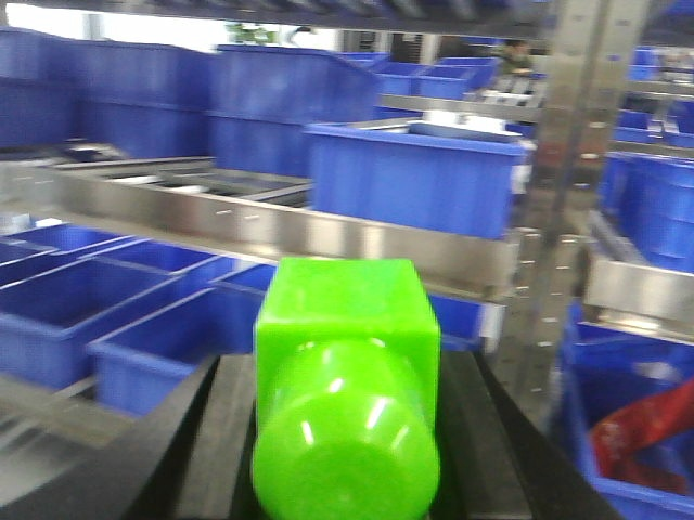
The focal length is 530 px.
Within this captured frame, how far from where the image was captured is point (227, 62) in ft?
4.78

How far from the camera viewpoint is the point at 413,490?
82 millimetres

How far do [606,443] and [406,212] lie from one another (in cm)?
79.2

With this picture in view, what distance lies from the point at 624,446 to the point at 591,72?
2.938 feet

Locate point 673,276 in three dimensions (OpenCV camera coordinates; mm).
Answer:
(491, 60, 784)

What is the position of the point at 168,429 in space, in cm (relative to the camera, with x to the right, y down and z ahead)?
(-2.7, 3.2, 8.8)

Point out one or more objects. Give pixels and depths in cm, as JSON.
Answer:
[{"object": "steel shelf", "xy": [272, 228], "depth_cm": 95.3}, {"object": "green block", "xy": [347, 326], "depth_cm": 9.1}, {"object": "taller bin", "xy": [412, 179], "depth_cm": 88.8}]

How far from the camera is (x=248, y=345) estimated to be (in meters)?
1.62

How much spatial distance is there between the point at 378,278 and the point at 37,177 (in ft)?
3.79

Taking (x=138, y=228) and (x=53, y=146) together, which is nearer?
(x=138, y=228)

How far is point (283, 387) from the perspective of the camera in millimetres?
86

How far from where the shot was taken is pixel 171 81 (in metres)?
1.51

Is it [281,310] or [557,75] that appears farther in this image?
[557,75]

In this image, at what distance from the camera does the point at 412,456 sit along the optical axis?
0.266 ft

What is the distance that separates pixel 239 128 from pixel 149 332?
59.5 centimetres

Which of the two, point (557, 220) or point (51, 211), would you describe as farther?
point (51, 211)

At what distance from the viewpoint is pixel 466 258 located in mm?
852

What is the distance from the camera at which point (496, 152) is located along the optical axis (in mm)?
828
